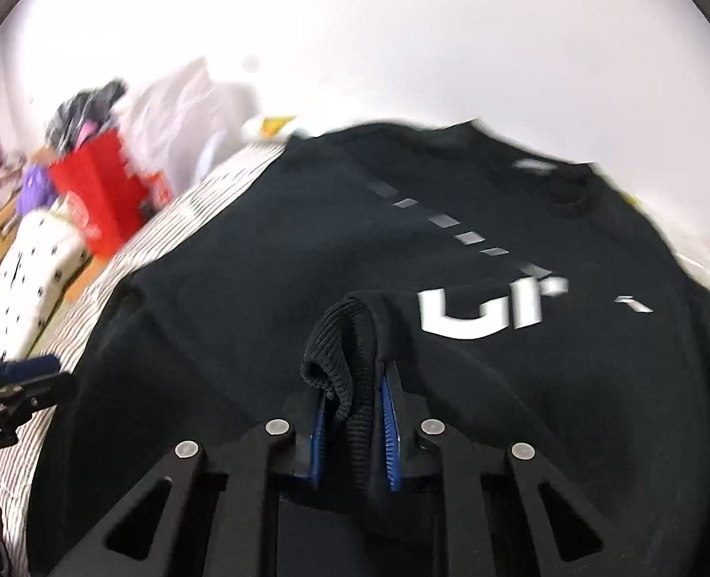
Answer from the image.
Q1. Can you tell how far the surface at 269,60 is from the camera in cm?
A1. It's roughly 35.8 cm from the lens.

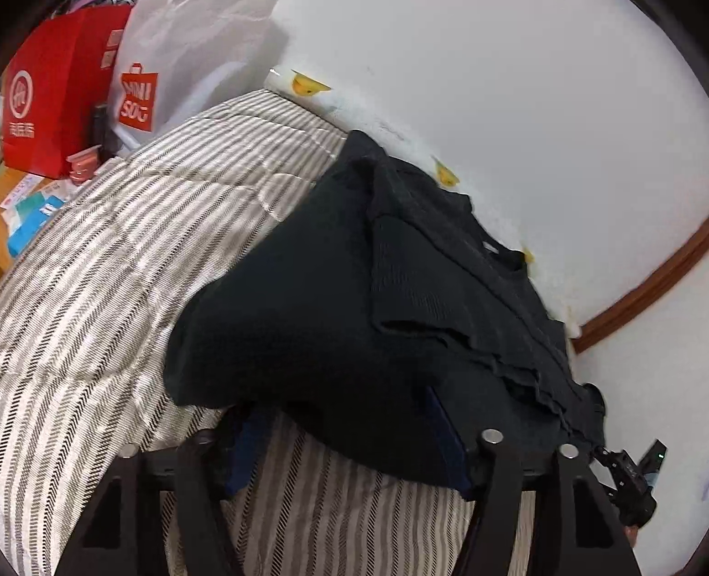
Q2. Can you tell how far the surface at 357,114 is from the camera in cm?
A2. It's roughly 34.0 cm from the lens.

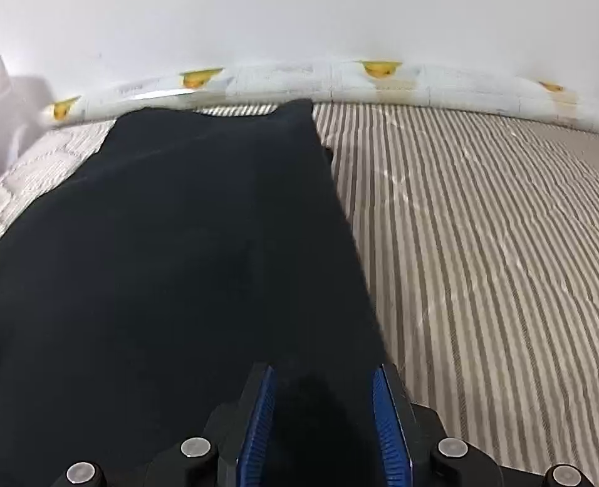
Q3. Can you tell how far the surface at 386,126 is from the camera in cm?
A3. It's roughly 43.5 cm from the lens.

